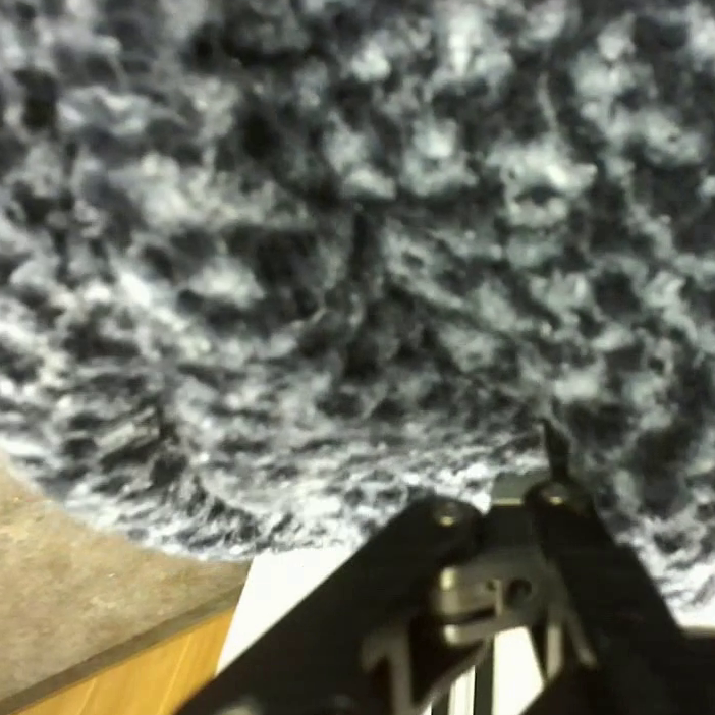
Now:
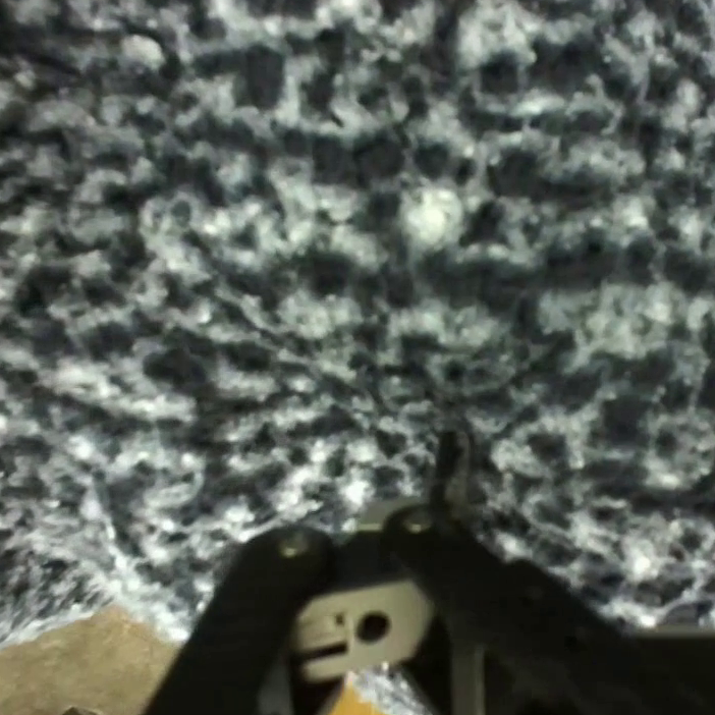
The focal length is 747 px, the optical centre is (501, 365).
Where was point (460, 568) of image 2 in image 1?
on the gripper
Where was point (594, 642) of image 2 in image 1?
on the gripper
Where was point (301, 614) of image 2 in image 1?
on the gripper
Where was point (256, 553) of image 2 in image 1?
on the gripper
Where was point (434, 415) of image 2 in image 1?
moved
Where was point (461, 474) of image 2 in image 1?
on the gripper
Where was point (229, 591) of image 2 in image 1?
on the gripper
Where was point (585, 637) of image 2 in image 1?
on the gripper
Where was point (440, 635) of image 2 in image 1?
on the gripper
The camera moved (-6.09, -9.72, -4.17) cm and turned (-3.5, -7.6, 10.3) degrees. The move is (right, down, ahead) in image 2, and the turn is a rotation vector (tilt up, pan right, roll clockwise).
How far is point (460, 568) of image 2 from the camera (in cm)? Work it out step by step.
In image 1: it moves with the camera, so can't triangulate
Depth by eye ≈ 10.2 cm
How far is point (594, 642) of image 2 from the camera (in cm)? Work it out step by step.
In image 1: it moves with the camera, so can't triangulate
Depth by eye ≈ 8.6 cm
